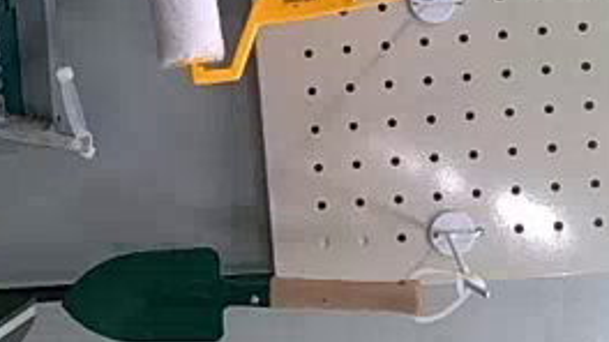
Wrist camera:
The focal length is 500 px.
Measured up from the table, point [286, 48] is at 3cm.
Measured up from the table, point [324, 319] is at 0cm.
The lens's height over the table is 41cm.
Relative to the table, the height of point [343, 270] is 3cm.
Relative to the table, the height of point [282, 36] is 3cm.
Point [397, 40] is 3cm above the table.
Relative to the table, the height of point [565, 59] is 3cm.
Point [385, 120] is 3cm above the table.
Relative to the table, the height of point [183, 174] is 0cm.
